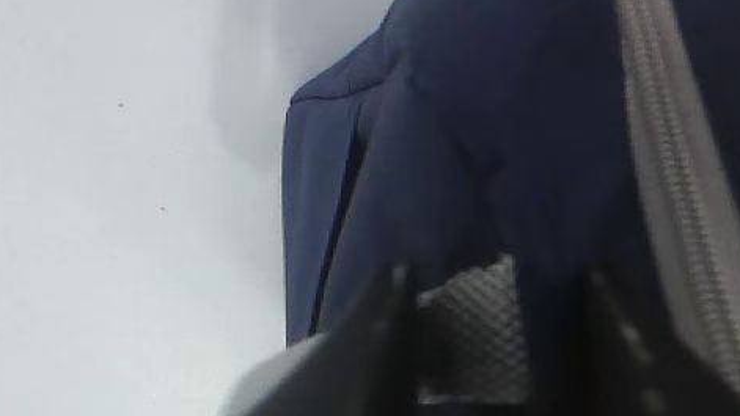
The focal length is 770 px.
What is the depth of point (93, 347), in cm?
26.9
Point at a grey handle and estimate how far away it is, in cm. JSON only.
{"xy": [475, 349], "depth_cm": 10.0}
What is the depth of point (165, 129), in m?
0.28
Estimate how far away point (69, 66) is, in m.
0.27
